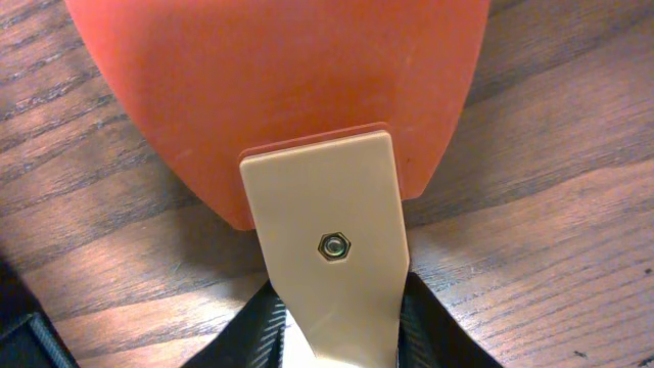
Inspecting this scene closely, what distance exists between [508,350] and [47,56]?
0.156 meters

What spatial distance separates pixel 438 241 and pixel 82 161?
0.336 feet

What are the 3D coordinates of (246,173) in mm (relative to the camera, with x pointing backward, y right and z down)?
(-73, -17, -2)

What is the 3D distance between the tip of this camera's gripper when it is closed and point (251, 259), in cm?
2.4

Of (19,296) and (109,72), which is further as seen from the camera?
(19,296)

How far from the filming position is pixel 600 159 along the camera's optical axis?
9.0cm

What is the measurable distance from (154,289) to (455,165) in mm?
95

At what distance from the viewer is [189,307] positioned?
0.330 ft

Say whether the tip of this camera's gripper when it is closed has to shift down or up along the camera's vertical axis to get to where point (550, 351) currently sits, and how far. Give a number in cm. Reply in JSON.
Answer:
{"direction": "down", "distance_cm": 1.9}

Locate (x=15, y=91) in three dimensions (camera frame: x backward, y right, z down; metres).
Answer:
(-0.086, -0.081, -0.024)

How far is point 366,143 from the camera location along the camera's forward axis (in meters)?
0.073

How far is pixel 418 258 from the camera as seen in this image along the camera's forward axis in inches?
3.80

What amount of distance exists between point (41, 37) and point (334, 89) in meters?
0.076

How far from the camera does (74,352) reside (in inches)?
4.10

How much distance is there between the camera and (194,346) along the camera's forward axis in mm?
104

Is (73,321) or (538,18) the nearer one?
(538,18)

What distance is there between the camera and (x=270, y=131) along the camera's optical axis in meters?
0.078

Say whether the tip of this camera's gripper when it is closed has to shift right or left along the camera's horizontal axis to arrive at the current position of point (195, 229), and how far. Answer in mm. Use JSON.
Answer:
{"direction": "left", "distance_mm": 37}

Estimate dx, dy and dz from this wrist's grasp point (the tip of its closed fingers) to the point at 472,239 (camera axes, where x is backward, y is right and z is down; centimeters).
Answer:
(-0.1, 4.3, -1.8)

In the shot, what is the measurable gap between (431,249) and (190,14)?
8.5cm

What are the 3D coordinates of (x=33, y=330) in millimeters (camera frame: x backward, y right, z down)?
(-97, -86, 44)

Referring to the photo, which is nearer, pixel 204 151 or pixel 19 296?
pixel 204 151

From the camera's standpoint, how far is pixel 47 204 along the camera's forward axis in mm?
93

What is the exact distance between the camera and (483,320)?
0.332ft

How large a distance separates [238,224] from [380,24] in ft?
0.192
